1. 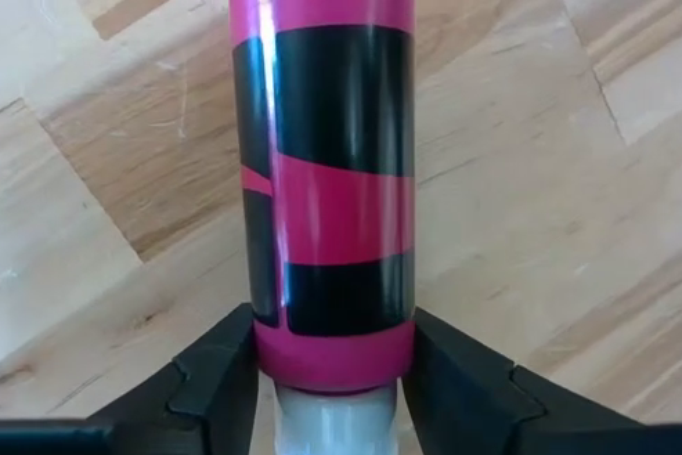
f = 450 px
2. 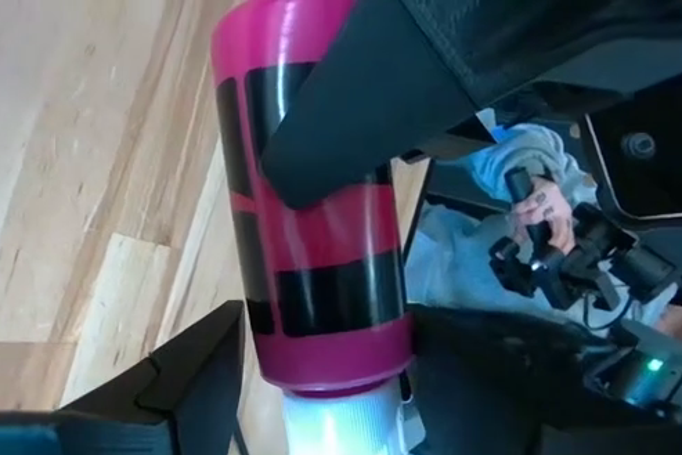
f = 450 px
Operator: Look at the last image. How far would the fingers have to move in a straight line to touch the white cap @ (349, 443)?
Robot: About 2.7 centimeters straight-line.
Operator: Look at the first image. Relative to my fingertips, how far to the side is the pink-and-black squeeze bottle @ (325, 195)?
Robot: Roughly 0.4 centimeters left.
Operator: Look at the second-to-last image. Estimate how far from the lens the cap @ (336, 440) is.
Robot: The cap @ (336, 440) sits about 8.4 centimeters away.
